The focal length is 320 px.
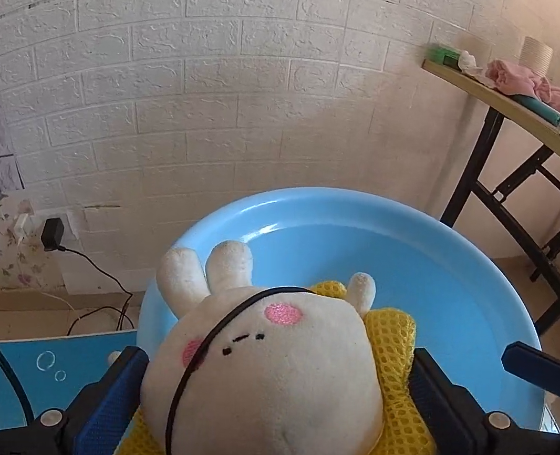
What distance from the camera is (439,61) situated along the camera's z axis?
0.552 meters

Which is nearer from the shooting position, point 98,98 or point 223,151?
point 98,98

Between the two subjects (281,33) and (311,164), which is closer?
(281,33)

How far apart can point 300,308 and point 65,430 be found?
76 mm

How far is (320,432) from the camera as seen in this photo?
0.070 metres

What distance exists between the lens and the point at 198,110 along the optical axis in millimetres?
576

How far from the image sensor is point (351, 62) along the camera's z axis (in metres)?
0.572

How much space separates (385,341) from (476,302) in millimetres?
162

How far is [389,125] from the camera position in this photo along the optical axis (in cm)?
68.0

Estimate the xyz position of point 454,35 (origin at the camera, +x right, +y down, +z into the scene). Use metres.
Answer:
(0.384, -0.438, 0.549)

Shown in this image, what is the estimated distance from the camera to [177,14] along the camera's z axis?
0.449 meters

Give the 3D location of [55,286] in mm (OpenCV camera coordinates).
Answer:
(-651, 155, 759)

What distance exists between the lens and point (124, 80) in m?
0.499

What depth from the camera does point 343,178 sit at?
2.469 ft

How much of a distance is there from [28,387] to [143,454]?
0.642 feet

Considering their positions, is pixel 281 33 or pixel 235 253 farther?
pixel 281 33

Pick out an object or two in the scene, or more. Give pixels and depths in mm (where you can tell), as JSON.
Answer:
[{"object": "small blue picture-printed table", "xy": [51, 385], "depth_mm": 183}, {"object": "white plush bunny", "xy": [267, 381], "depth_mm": 73}, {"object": "light blue basin", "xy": [456, 287], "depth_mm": 230}, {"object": "folding table", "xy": [551, 140]}]

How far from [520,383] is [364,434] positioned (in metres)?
0.147
